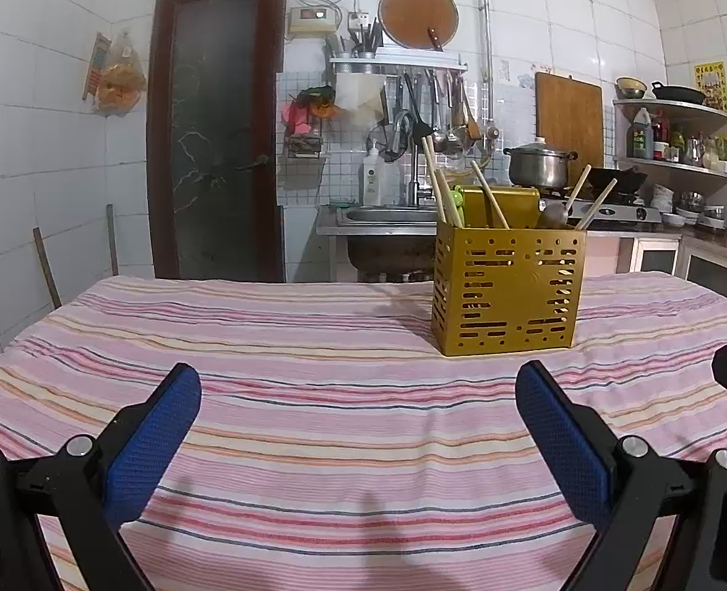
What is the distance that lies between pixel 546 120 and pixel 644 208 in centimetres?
64.4

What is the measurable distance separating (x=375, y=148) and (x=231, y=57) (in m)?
0.789

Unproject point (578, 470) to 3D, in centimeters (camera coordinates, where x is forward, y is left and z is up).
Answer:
(7.0, -4.8, -4.1)

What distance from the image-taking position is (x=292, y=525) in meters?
0.180

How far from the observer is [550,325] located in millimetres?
373

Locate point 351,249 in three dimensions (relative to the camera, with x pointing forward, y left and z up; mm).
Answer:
(1245, 38, 150)

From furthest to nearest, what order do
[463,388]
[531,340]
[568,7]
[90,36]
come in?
[568,7] → [90,36] → [531,340] → [463,388]

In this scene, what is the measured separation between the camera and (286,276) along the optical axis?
172.7cm

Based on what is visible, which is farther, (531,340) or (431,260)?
(431,260)

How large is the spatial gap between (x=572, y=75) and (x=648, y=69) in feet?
2.215

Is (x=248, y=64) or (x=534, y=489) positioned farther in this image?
(x=248, y=64)

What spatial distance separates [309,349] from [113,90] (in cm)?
168.7

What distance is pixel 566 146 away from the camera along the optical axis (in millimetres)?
1599

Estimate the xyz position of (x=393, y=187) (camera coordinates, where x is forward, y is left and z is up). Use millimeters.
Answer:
(1576, -130, 458)

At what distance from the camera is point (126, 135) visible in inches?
56.72

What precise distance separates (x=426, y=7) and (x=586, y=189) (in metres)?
1.138

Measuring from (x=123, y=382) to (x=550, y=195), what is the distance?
4.622ft

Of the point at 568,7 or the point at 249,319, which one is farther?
the point at 568,7

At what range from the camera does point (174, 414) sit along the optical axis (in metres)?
0.092

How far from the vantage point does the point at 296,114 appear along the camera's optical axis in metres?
1.454

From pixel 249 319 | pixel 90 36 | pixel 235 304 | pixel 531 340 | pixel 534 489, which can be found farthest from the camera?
pixel 90 36

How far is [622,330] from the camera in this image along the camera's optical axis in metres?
0.396

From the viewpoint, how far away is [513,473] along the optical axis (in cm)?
21.5
